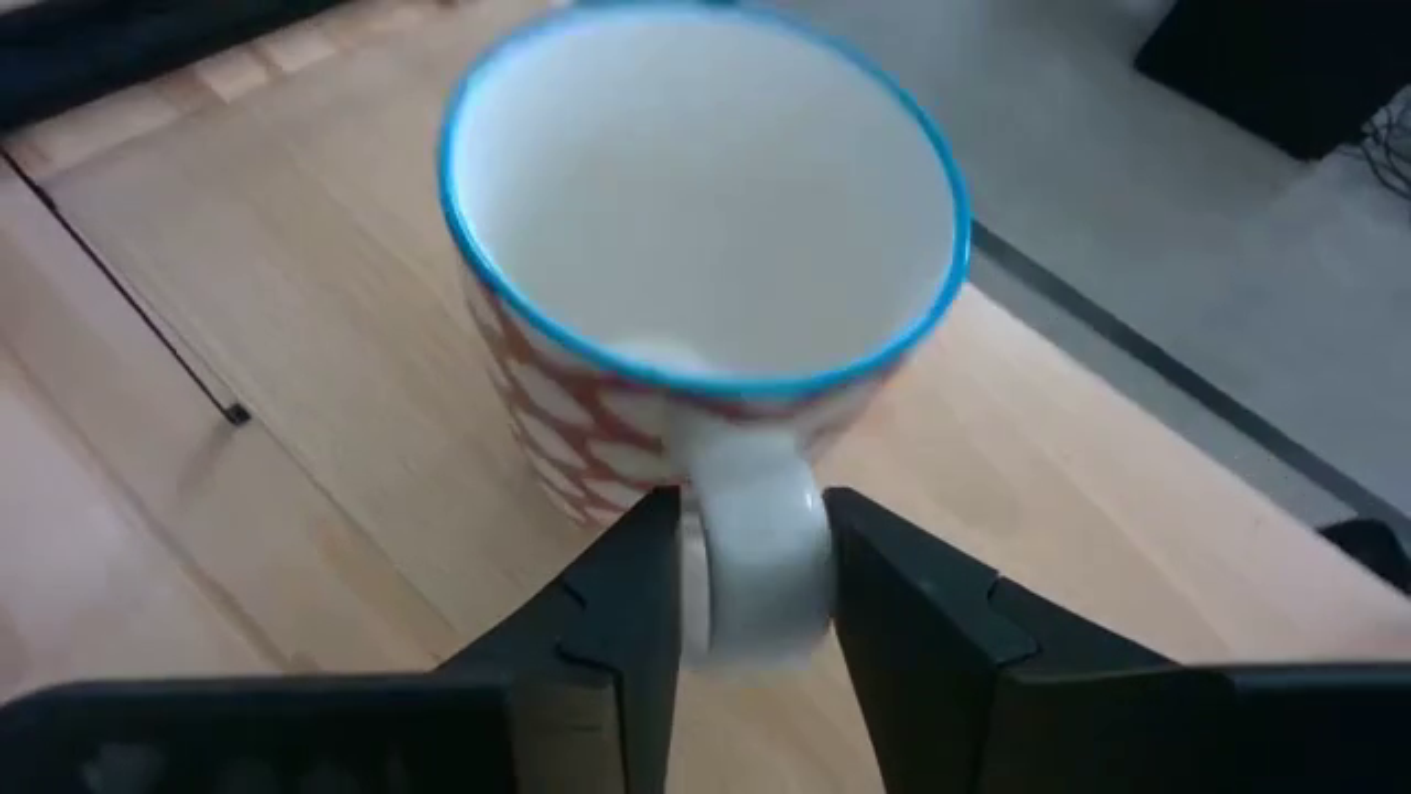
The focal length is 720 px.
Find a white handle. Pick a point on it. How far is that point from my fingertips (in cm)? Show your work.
Where the fingertips would meet: pixel (772, 519), depth ≈ 10.9 cm
White handle: pixel (741, 464), depth ≈ 10.0 cm
Forward = object depth - fingertip depth = 10.0 - 10.9 = -0.9 cm
Right of the fingertips ≈ -0.5 cm
Down from the fingertips ≈ -0.9 cm
Distance = √(forward² + right² + down²) = √((-0.9)² + (-0.5)² + (-0.9)²) = 1.4 cm
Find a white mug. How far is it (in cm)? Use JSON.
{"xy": [702, 195], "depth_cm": 14.1}
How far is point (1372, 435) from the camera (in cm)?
158.4
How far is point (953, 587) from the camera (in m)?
0.074
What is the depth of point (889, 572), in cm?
8.1
